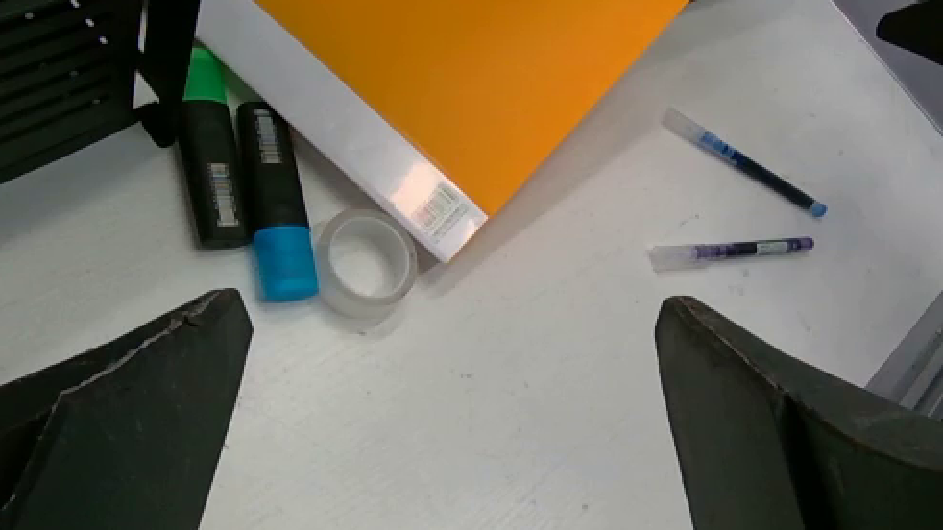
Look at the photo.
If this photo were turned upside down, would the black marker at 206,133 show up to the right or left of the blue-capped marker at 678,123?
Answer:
right
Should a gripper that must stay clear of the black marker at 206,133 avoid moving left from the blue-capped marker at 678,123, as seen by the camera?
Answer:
yes
